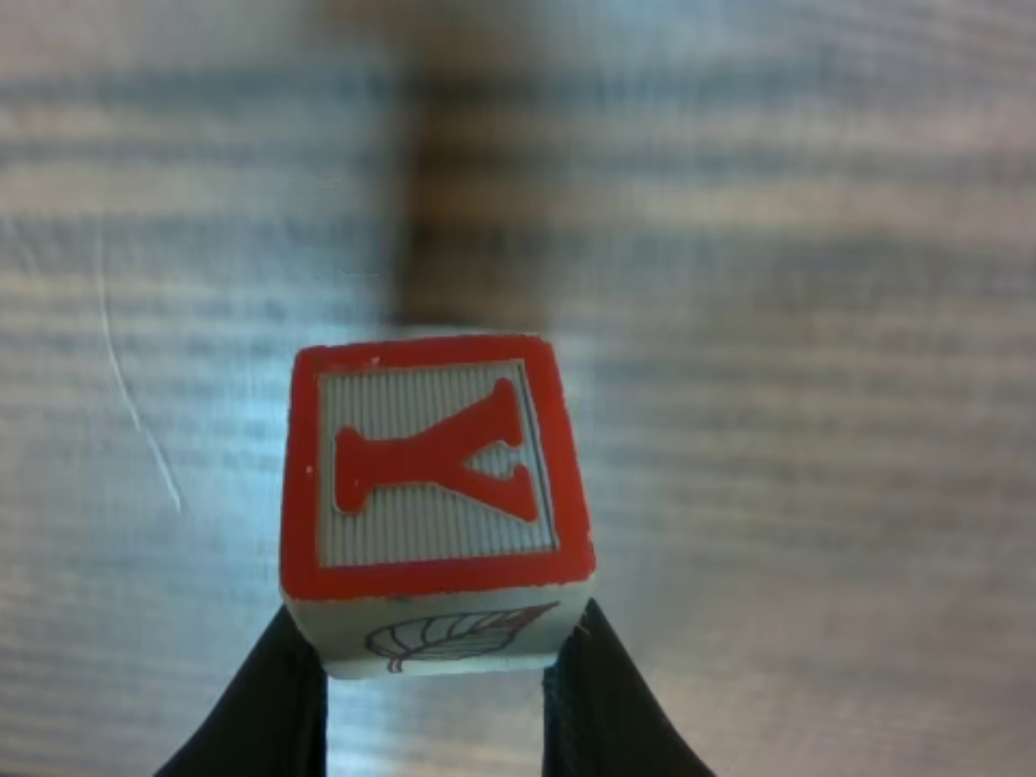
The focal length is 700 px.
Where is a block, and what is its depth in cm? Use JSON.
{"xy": [434, 532], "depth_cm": 6.6}
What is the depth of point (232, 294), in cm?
11.6
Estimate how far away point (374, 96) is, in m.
0.101
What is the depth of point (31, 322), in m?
0.120
